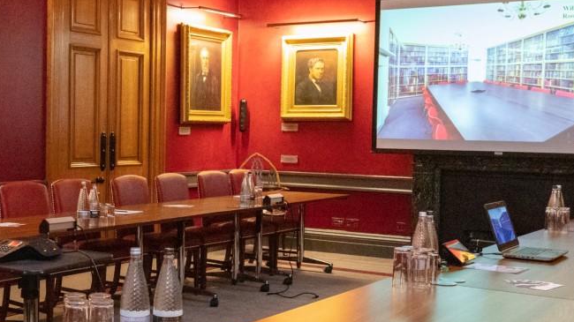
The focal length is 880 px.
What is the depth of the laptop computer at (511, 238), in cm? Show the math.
Opposite edges: (484, 204), (554, 261)
True span ≈ 42.8 cm
Apparent span = √((554 - 484)² + (261 - 204)²) = 90 px
Depth = focal length × true span / apparent span = 880 × 42.8 / 90 = 418.5 cm
